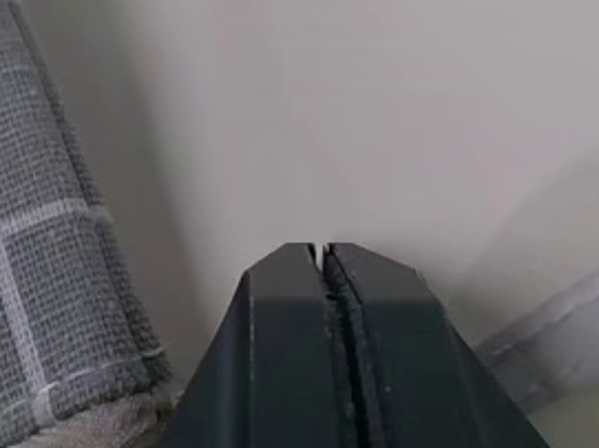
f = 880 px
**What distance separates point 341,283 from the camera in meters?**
I'd estimate 0.087 m.

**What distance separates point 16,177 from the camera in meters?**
I'd estimate 0.093 m.

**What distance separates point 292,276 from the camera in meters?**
I'd estimate 0.086 m.

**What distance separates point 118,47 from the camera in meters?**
I'd estimate 0.124 m.

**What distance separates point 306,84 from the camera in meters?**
I'd estimate 0.116 m.

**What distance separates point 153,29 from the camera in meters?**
I'd estimate 0.124 m.

